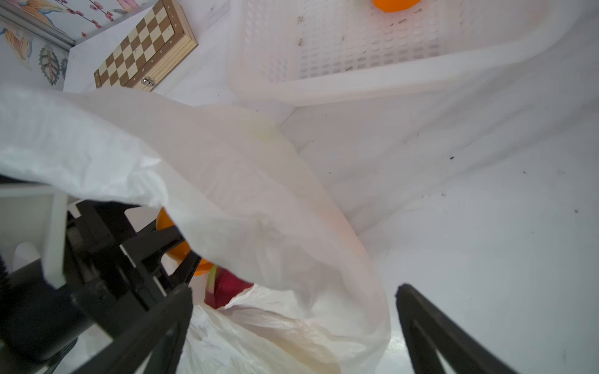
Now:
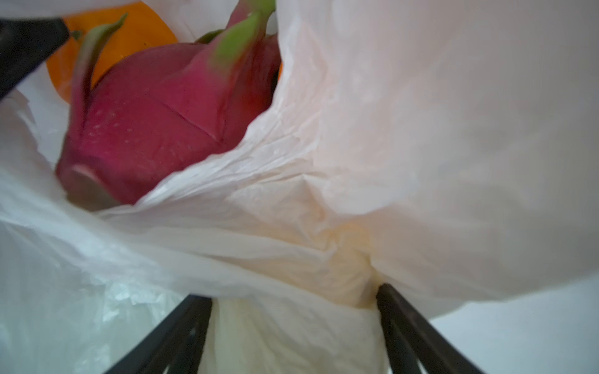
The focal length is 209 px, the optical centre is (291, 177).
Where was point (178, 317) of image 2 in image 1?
on the gripper
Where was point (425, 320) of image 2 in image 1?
on the gripper
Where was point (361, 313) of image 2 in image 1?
out of view
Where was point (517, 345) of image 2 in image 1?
out of view
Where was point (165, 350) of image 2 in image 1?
on the gripper
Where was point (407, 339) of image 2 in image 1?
on the gripper
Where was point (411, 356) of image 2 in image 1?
on the gripper
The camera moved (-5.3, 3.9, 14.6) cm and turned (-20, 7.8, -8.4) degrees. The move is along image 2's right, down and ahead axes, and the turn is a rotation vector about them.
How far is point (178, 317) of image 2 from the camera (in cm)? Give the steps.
Match in image 1: it moves with the camera, so can't triangulate
Depth: about 7.3 cm
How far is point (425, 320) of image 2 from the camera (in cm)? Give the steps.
Match in image 1: it moves with the camera, so can't triangulate
Depth: about 6.9 cm
